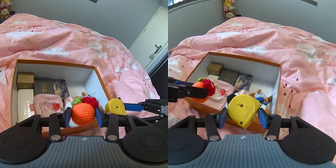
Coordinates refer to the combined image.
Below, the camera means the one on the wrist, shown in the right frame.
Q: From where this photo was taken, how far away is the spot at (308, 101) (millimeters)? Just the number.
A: 282
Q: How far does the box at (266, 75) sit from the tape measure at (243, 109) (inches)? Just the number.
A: 10.6
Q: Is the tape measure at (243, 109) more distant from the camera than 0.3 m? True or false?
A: false
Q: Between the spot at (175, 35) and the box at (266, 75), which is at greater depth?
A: spot at (175, 35)
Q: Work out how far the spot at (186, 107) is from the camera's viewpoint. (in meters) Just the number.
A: 0.314
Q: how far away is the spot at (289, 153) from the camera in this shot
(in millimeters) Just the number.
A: 41
